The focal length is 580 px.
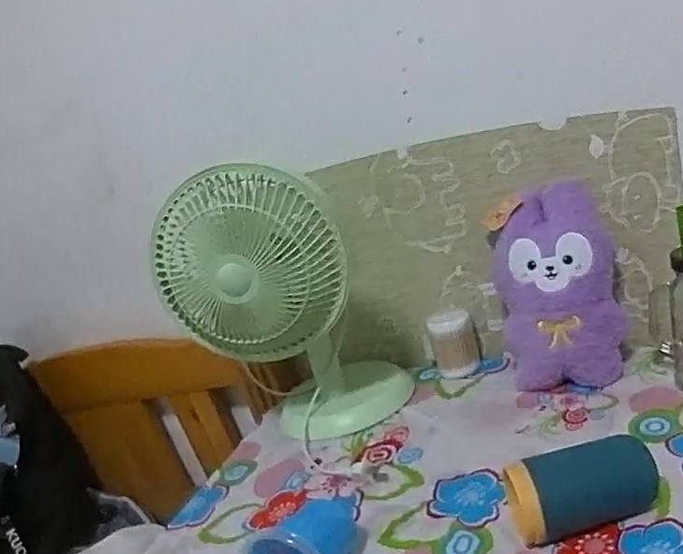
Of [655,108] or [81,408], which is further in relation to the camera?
[81,408]

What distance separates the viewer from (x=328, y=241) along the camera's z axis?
22.11 inches

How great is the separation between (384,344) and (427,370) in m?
0.071

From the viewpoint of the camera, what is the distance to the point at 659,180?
0.574 meters

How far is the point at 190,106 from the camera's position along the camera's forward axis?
0.778m

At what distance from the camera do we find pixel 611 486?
34.8 centimetres

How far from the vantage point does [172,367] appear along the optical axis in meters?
0.882

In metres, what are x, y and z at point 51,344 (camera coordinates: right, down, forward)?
(-0.578, 0.101, 1.044)

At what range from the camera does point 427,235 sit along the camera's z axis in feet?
2.310

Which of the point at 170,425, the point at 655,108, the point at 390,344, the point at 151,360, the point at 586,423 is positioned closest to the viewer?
the point at 586,423

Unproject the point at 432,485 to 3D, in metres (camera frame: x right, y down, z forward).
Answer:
(0.080, 0.184, 0.483)

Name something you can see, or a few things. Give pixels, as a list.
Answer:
- blue cup [302, 548]

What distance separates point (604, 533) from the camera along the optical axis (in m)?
0.353

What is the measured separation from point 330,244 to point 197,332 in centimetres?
18.5

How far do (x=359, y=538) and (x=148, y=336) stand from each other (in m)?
0.610

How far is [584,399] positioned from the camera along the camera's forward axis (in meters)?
0.543

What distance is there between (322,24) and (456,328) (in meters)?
0.415

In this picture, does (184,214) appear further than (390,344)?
No
